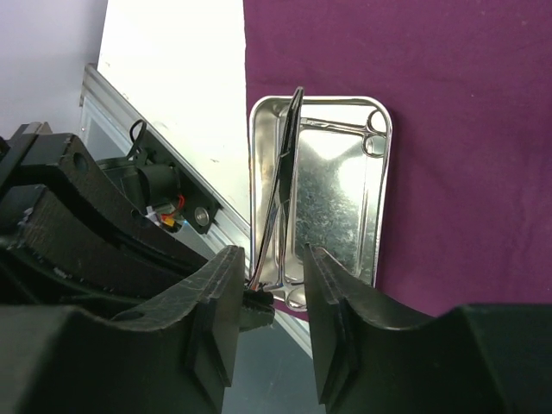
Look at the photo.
How much do the fingers need to go left or right to get in line with the cloth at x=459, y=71?
[A] left 16.0 cm [B] right 16.0 cm
-> B
I need the approach-axis distance from the fingertips to the cloth.
[A] 19.0 cm [B] 35.8 cm
-> A
How far must the end effector move forward until its tips are level with the tray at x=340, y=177?
[A] 7.9 cm [B] 18.5 cm [C] 28.3 cm [D] 12.1 cm
-> B
